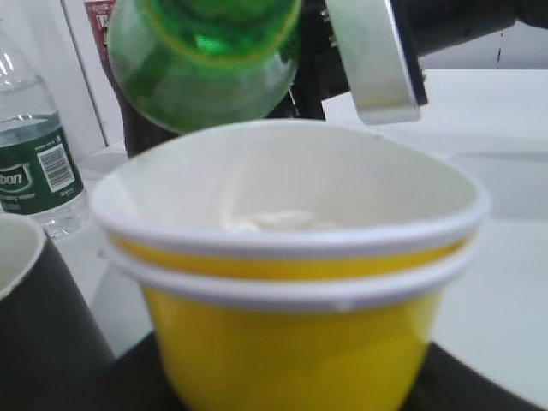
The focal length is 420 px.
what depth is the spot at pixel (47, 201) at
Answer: Looks like 12.1 inches.
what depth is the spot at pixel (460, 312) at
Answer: Looks like 8.3 inches.
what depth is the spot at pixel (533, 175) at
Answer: Looks like 12.9 inches.
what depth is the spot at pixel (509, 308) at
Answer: Looks like 8.3 inches.
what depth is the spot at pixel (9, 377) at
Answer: Looks like 5.2 inches.
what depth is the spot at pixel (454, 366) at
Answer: Looks like 3.0 inches.
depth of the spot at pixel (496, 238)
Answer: Estimated at 10.4 inches.
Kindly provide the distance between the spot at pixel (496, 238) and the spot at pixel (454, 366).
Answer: It's about 8.5 inches.
